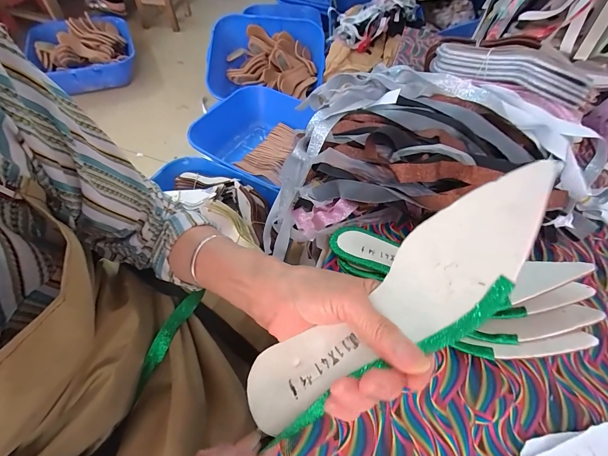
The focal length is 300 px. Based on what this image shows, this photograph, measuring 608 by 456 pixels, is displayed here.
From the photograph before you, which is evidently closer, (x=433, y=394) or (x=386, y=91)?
(x=433, y=394)

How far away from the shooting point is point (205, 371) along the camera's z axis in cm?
41.0

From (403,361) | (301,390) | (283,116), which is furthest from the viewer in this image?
(283,116)

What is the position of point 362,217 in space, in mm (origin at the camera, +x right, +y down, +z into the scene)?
(80, -15, 420)

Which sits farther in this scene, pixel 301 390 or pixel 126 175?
pixel 126 175

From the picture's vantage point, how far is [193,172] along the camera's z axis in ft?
3.868

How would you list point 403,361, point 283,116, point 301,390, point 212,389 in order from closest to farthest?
point 403,361
point 301,390
point 212,389
point 283,116

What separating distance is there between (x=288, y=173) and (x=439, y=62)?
353 mm

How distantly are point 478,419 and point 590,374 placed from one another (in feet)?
0.467

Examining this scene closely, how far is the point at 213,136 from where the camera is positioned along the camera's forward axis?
154.4 centimetres

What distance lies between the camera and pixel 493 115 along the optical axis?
0.424 metres

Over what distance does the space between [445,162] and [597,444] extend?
31.8cm

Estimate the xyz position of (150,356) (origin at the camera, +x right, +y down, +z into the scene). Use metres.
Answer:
(-0.190, 0.158, 0.369)

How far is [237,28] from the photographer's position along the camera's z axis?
1.632 m

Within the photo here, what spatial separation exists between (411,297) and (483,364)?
0.613 ft

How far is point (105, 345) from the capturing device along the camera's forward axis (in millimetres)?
321

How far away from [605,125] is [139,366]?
2.631 feet

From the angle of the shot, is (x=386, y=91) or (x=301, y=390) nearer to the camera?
(x=301, y=390)

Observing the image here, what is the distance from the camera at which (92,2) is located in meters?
1.808

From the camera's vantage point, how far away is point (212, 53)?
1666 mm

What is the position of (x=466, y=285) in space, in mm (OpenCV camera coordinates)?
(111, 40, 207)

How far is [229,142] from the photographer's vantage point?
1.516 meters

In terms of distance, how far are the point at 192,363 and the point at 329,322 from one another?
0.270 metres
